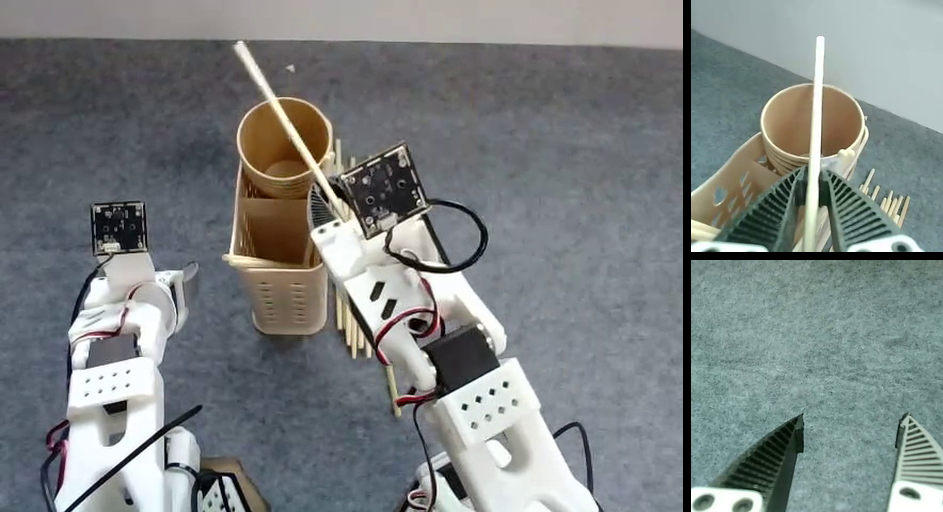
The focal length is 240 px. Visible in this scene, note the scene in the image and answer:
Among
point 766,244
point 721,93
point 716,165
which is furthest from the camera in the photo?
point 721,93

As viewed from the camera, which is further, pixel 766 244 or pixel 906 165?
pixel 906 165

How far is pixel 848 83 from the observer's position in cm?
49.6

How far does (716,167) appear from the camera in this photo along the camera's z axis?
34.6 cm

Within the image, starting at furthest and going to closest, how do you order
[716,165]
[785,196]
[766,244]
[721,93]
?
[721,93]
[716,165]
[785,196]
[766,244]

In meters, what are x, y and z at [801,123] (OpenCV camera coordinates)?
(-0.014, -0.003, 0.224)

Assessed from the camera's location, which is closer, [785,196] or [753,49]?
[785,196]

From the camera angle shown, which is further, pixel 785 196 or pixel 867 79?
pixel 867 79

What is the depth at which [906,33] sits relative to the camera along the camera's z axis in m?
0.385

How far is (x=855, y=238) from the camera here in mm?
79

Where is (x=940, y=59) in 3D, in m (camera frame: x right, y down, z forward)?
(0.204, -0.109, 0.382)

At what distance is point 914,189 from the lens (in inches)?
13.53

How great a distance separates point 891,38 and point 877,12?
4.9cm

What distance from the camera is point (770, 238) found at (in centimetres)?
8.1

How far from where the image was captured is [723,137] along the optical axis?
38.6 cm

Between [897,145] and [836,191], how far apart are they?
0.327 metres

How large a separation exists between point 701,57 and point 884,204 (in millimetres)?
496

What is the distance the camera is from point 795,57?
20.75 inches

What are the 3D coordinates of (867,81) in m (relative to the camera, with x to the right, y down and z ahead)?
(0.101, -0.090, 0.472)

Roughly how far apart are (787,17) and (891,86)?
0.249 m

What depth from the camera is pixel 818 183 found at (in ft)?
0.397

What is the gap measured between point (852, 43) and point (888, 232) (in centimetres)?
41.2
